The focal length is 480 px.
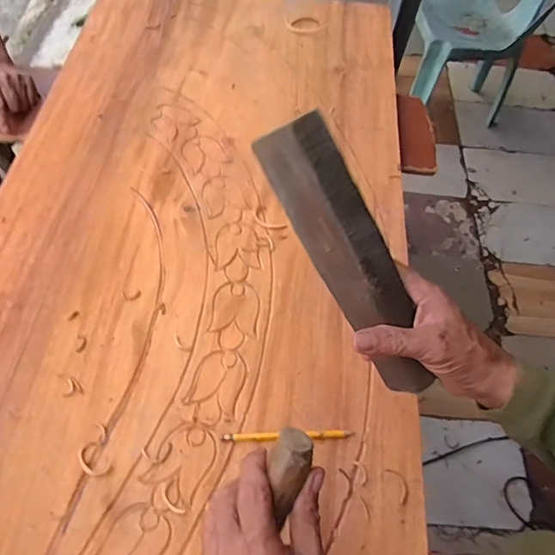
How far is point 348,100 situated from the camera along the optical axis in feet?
2.736

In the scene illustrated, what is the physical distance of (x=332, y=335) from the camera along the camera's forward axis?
1.978 feet

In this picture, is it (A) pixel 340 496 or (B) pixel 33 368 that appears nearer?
(A) pixel 340 496

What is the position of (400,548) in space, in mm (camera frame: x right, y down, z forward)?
(124, 273, 486)

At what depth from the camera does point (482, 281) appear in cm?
178.4

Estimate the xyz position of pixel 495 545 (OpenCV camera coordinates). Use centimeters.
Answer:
(59.0, 72.8, 130.9)

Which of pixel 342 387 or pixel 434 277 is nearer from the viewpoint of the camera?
pixel 342 387

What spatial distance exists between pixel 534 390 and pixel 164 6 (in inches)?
37.42

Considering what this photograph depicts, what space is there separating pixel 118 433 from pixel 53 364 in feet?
0.391

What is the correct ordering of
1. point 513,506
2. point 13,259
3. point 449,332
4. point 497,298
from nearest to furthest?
point 449,332
point 13,259
point 513,506
point 497,298

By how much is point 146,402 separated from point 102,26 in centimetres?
73.8

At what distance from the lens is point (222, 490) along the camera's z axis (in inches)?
14.06

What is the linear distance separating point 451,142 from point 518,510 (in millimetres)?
1523

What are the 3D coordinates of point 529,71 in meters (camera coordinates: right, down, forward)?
(1.254, -1.024, 2.402)

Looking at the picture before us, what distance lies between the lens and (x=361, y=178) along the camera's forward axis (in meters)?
0.745

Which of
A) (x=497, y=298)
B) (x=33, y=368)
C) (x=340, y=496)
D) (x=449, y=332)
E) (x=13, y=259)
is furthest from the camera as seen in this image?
(x=497, y=298)

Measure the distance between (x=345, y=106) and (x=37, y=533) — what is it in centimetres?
73.6

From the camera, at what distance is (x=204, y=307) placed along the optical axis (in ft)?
2.028

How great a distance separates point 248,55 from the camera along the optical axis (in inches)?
34.85

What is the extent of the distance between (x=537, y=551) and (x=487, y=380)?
0.515 ft

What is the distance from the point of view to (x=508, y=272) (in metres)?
1.831

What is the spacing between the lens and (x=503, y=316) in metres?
1.721

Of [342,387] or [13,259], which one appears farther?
[13,259]
